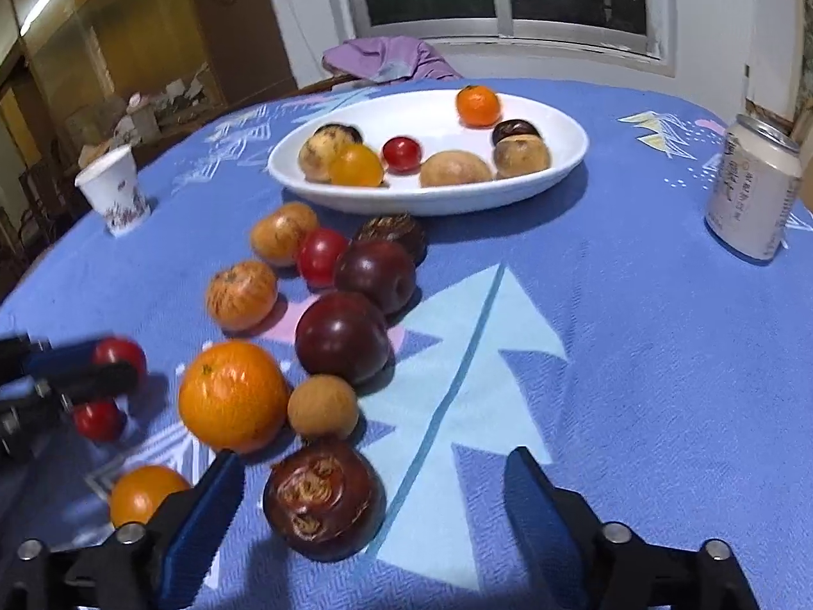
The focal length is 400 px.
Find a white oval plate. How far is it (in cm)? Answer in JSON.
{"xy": [425, 115], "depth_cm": 35.7}
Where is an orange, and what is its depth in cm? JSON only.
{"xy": [140, 491], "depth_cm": 11.8}
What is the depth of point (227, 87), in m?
1.001
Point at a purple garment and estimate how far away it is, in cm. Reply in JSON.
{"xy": [378, 57], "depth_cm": 91.4}
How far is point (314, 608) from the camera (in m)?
0.114
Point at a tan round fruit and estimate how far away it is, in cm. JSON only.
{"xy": [321, 407], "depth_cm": 14.1}
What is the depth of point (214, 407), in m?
0.136
